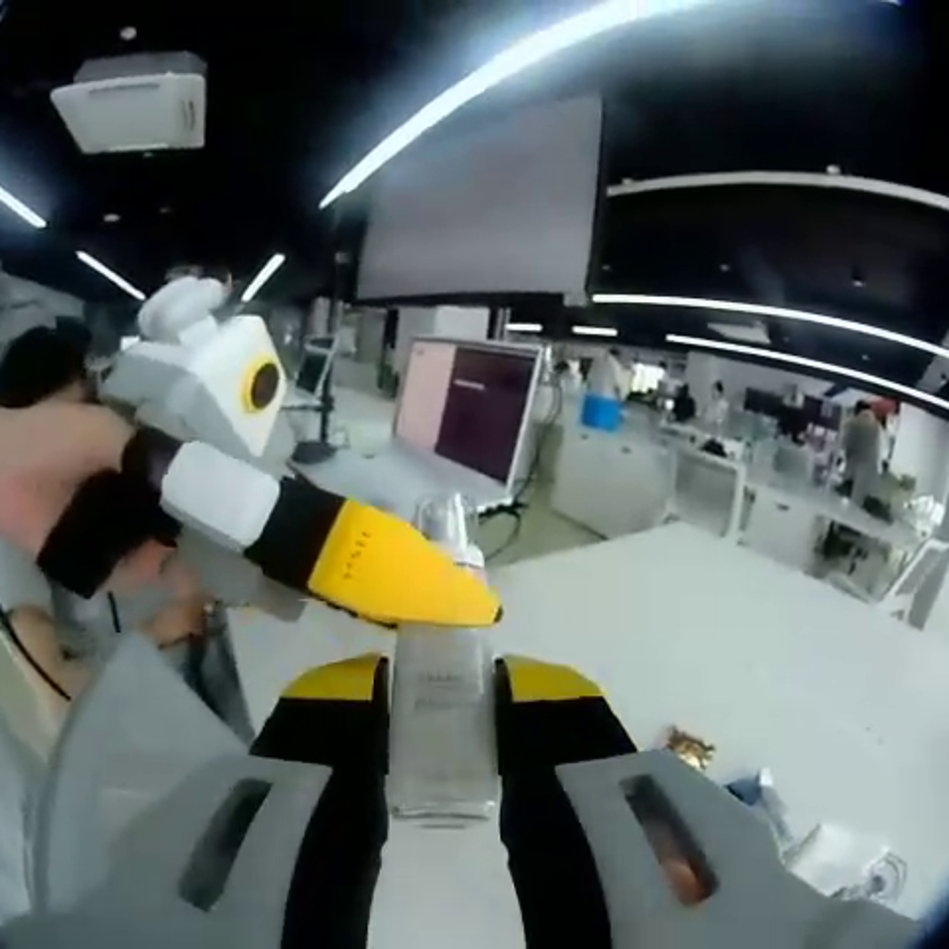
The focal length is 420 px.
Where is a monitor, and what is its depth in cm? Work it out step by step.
Position in the image: (467, 394)
Endpoints: (454, 461), (478, 340)
Size in pixels = sqrt((478 - 454)^2 + (461 - 340)^2) = 123 px
Real size: about 22.0 cm
Distance = focal length * real size / size in pixels = 420 * 22.0 / 123 = 75.1 cm
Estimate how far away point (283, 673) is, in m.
0.405
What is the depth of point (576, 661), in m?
0.489
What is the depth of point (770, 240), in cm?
227.2
